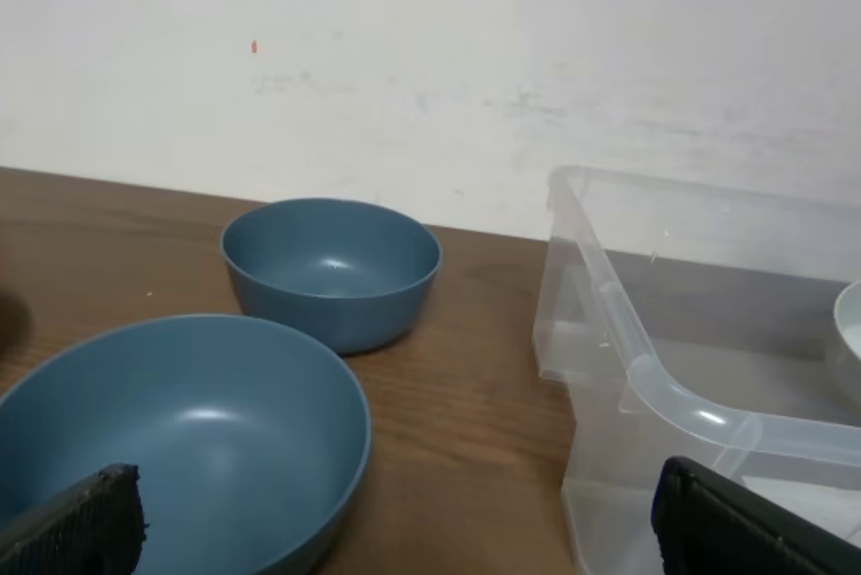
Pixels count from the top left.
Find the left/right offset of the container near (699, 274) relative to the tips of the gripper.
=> Around 9.5 in to the right.
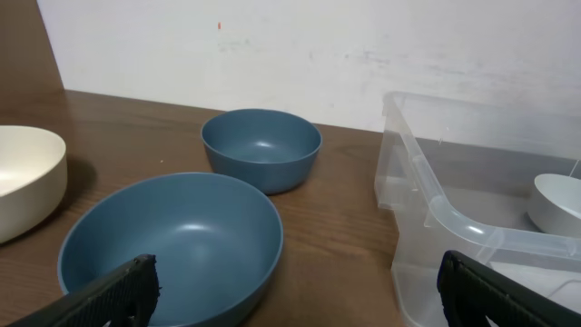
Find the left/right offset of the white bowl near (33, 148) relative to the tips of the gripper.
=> Around 12.2 in to the left.
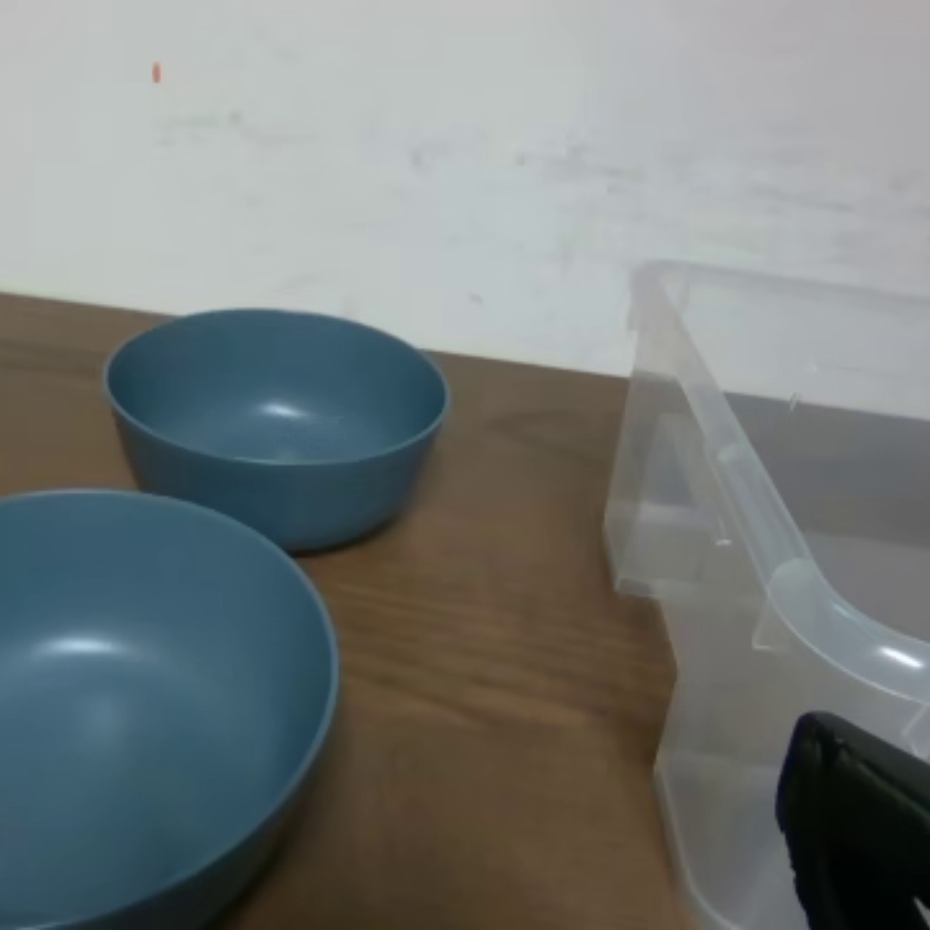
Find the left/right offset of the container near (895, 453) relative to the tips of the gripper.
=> Around 10.5 in to the right.
